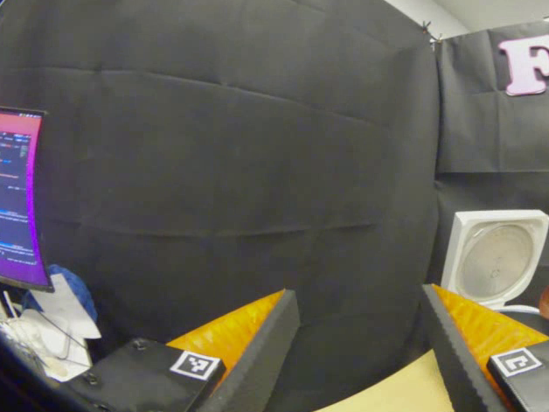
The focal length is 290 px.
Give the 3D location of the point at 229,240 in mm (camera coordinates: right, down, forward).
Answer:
(-123, 106, 740)

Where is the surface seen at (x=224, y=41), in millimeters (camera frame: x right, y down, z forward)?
(-171, -488, 635)

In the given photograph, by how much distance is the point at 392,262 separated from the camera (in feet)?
3.487

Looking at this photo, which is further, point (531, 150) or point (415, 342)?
point (415, 342)

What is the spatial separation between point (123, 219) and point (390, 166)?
37.47 inches

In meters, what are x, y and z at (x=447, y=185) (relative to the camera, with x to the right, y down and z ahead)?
(0.789, -0.090, 1.107)

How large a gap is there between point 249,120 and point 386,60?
2.481 feet

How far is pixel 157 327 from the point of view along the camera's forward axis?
2.203 ft

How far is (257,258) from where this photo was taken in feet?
2.600

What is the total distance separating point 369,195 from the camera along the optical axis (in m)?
0.981

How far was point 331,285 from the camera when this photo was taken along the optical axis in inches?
36.94

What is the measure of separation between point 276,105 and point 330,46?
0.367 meters

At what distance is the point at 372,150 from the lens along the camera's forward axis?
38.38 inches

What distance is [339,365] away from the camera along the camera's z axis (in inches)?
38.80

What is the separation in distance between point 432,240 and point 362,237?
18.47 inches

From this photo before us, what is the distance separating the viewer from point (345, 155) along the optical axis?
91.2 cm

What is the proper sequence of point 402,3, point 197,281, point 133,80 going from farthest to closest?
point 402,3, point 197,281, point 133,80

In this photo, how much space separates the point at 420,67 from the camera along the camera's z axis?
111.5 cm

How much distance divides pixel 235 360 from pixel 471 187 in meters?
1.252

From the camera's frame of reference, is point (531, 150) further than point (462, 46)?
No

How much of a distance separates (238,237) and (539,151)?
1154 millimetres

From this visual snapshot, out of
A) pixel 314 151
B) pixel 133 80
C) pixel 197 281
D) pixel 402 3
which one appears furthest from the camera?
pixel 402 3
